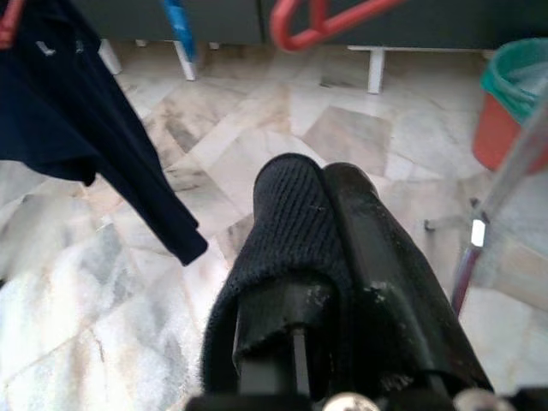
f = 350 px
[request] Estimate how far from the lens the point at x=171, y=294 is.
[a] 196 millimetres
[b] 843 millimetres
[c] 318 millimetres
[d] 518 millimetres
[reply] b
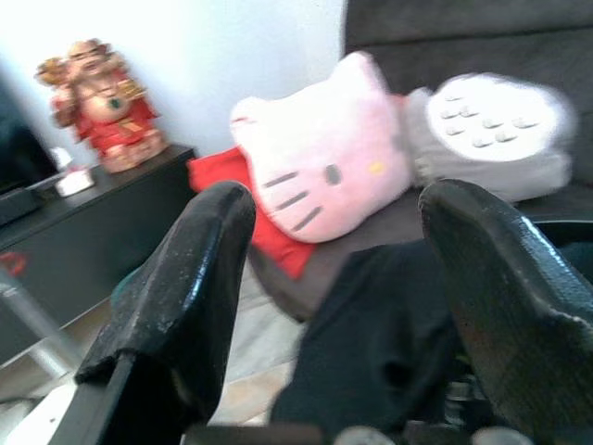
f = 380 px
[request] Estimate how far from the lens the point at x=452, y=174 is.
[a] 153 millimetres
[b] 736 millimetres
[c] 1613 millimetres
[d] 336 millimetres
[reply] b
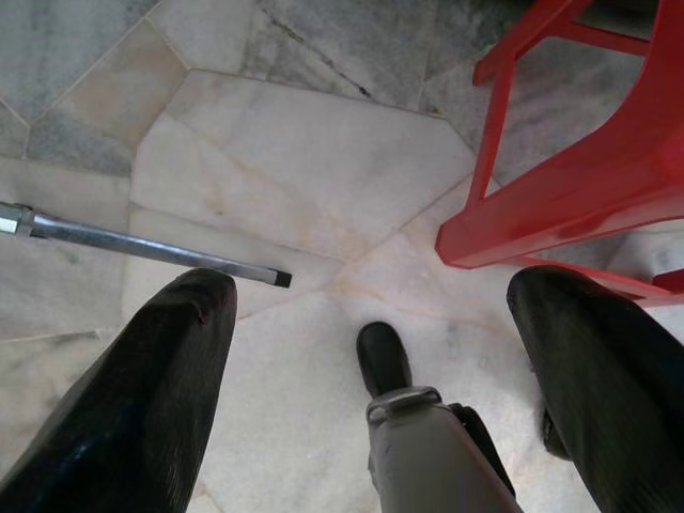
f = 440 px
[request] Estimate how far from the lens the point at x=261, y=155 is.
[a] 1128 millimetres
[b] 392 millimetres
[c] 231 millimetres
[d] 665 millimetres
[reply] d
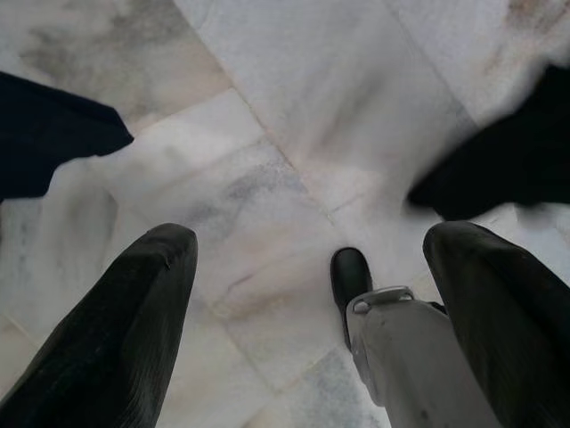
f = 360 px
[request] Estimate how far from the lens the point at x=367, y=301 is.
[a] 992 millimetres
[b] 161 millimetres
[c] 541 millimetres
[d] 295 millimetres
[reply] c
